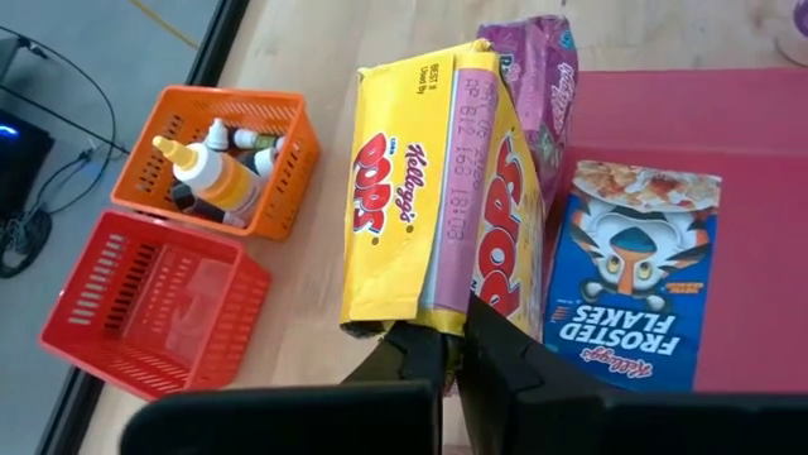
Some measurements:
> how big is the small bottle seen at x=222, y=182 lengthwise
7.1 centimetres.
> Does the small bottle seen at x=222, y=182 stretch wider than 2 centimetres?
Yes.
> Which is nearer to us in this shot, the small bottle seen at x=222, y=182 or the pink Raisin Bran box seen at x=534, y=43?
The pink Raisin Bran box.
